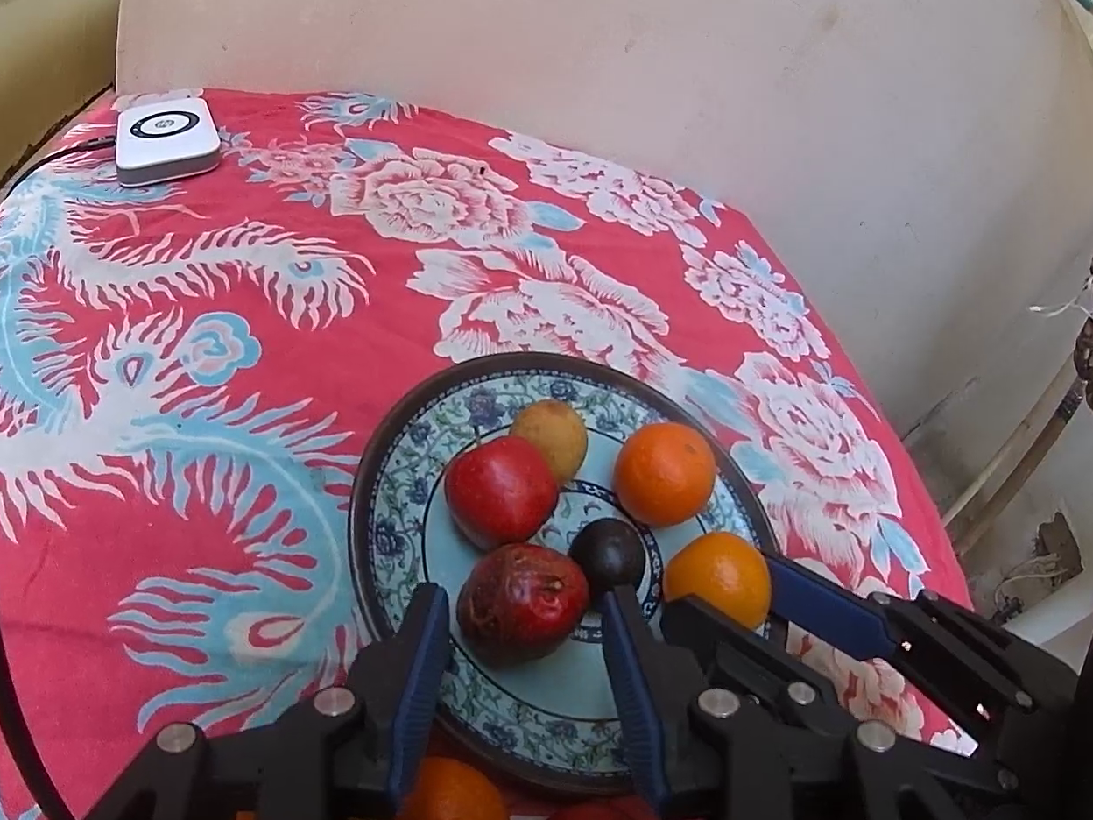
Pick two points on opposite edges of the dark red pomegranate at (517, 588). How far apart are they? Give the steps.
True size ≈ 2.9 cm
Endpoints: (503, 545), (540, 658)
Size in the image = sqrt((540 - 503)^2 + (658 - 545)^2) = 119 px
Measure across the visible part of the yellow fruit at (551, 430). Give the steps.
True size ≈ 2.5 cm
Endpoints: (528, 405), (581, 464)
Size in the image = sqrt((581 - 528)^2 + (464 - 405)^2) = 79 px
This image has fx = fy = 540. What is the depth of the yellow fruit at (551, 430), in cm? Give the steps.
Depth = focal length * true size / size in the image = 540 * 2.5 / 79 = 17.1 cm
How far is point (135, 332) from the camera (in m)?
0.15
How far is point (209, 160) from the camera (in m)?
0.21
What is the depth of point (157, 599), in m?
0.12
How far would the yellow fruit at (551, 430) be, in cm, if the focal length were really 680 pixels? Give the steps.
Depth = focal length * true size / size in the image = 680 * 2.5 / 79 = 21.5 cm
